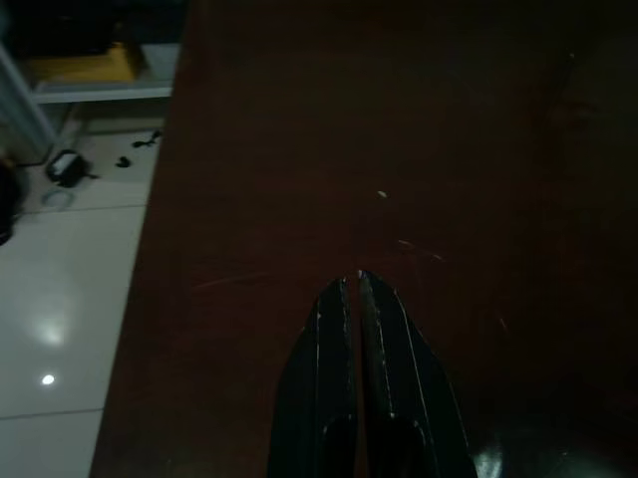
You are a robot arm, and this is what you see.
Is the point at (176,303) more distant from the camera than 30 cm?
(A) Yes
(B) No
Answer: (B)
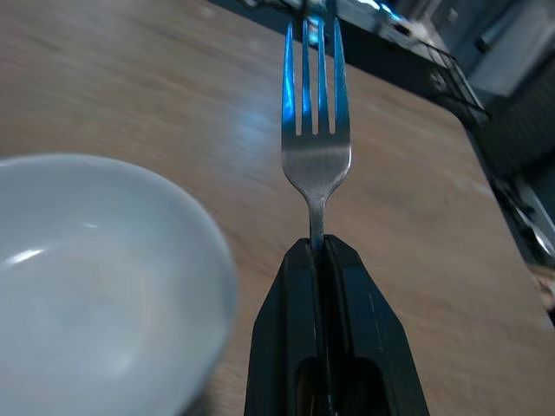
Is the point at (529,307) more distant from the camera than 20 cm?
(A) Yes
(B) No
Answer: (A)
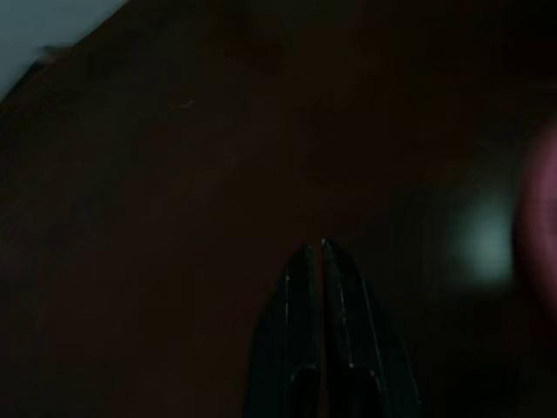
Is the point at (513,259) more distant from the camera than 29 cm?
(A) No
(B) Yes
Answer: (A)
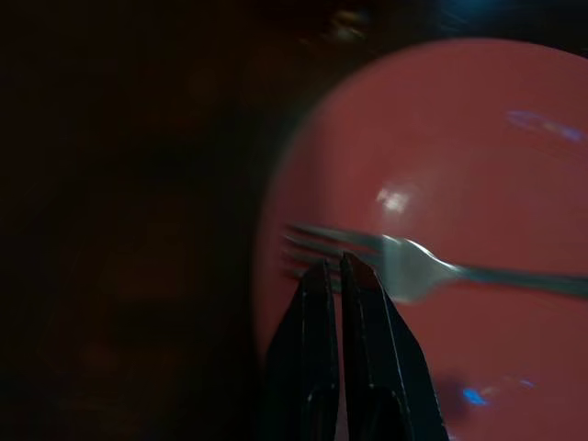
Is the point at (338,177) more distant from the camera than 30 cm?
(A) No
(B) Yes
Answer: (A)
